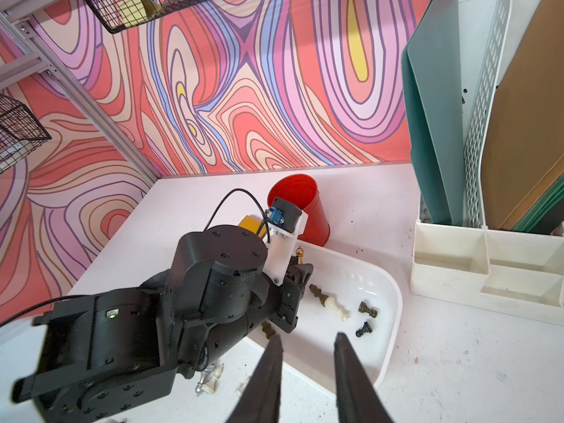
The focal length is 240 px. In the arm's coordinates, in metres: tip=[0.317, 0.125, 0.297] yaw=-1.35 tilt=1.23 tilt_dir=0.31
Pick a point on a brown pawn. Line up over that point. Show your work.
Brown pawn: pixel (367, 310)
Going straight down, the gripper lands at: (364, 417)
Offset right in the image ≈ 0.023 m
Offset up in the image ≈ 0.121 m
Image right, in the arm's axes = (cos(yaw), sin(yaw)) = (cos(-1.35), sin(-1.35)) = (0.219, -0.976)
Image up, in the arm's axes = (-sin(yaw), cos(yaw)) = (0.976, 0.219)
Move = offset right · image right + offset up · image up = 0.023 · (0.219, -0.976) + 0.121 · (0.976, 0.219) = (0.123, 0.004) m
Target = tip + move = (0.317, 0.125) + (0.123, 0.004) = (0.440, 0.129) m
Distance to move = √(0.123² + 0.004²) = 0.123 m
Lined up to begin with (within 0.02 m)? 0.123 ≥ 0.02, so no
